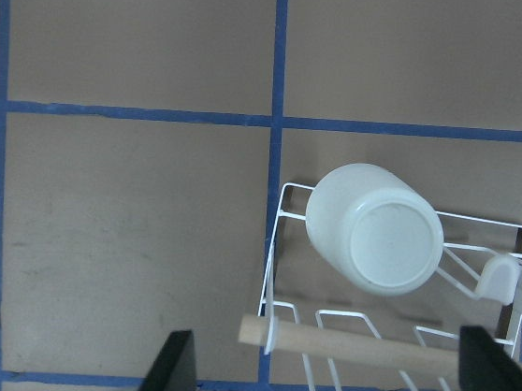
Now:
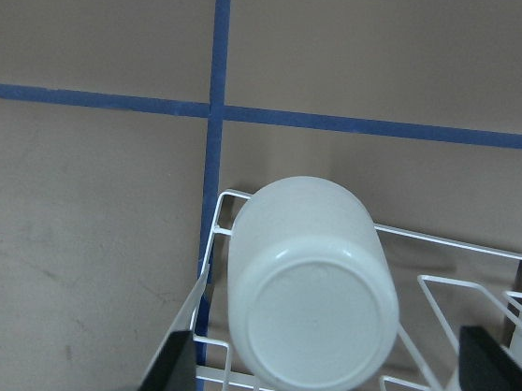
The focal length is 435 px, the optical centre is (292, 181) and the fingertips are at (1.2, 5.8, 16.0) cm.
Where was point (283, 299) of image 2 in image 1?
[370, 233]
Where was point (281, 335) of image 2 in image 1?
[370, 255]
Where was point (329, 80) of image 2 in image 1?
[364, 94]
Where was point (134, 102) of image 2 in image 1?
[213, 117]
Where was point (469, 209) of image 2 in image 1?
[476, 189]
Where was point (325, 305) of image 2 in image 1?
[397, 232]
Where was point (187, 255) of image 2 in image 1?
[256, 236]
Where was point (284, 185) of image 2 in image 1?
[346, 169]
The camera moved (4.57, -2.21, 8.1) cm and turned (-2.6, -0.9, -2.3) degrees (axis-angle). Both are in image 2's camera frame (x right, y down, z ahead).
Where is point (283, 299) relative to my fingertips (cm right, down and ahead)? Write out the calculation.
Same point in image 1: (370, 233)
Lens distortion: small
Without the rotation = (370, 233) rotated by (2.6, 0.9, 2.3) degrees = (375, 216)
Parallax in x = 375 - 283 = 92 px
Pixels from centre = 375 - 292 = 83 px
Depth = (focal length * move right - pixels from centre * move ahead) / parallax = (435 * 4.57 - 83 * 8.1) / 92 = (1987.95 - 672.3) / 92 = 1315.65 / 92 = 14.3 cm
Right of the camera = (x - centre x) * depth / focal length = (283 - 292) * 14.3 / 435 = -0.3 cm
Down from the camera = (y - centre y) * depth / focal length = (299 - 181) * 14.3 / 435 = 3.9 cm
From the fingertips = (right, down, depth) - fingertips = (-0.3, 3.9, 14.3) - (1.2, 5.8, 16.0) = (-1.5, -1.9, -1.7) cm
Between the fingers? no
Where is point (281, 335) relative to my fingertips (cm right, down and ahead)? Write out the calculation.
Same point in image 1: (370, 255)
Lens distortion: small
Without the rotation = (370, 255) rotated by (2.6, 0.9, 2.3) degrees = (374, 238)
Parallax in y = 238 - 335 = -97 px
Pixels from centre = 238 - 181 = 57 px
Depth = (focal length * move down - pixels from centre * move ahead) / parallax = (435 * (-2.21) - 57 * 8.1) / (-97) = (-961.35 - 461.7) / (-97) = -1423.05 / (-97) = 14.7 cm
Right of the camera = (x - centre x) * depth / focal length = (281 - 292) * 14.7 / 435 = -0.4 cm
Down from the camera = (y - centre y) * depth / focal length = (335 - 181) * 14.7 / 435 = 5.2 cm
From the fingertips = (right, down, depth) - fingertips = (-0.4, 5.2, 14.7) - (1.2, 5.8, 16.0) = (-1.6, -0.6, -1.3) cm
Between the fingers? yes
